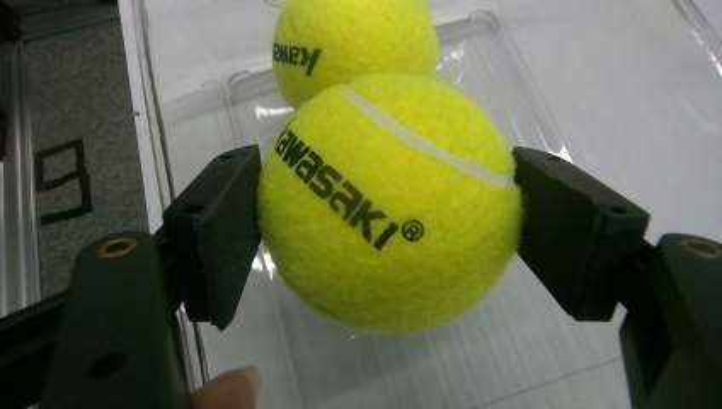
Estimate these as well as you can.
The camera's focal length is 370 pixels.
sensor-to-yellow tennis ball at (390,205) distance - 8.2 cm
pixel (212,264) depth - 7.7 cm
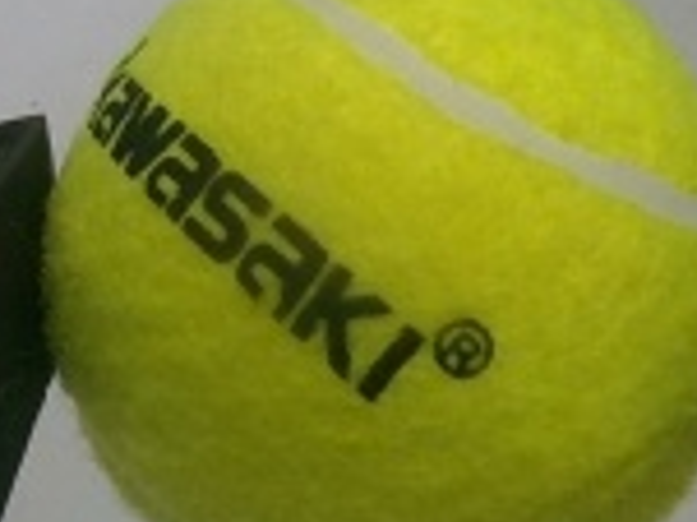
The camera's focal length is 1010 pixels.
sensor-to-ball at (403,265) distance - 8.3 cm
pixel (76,482) depth - 21.2 cm
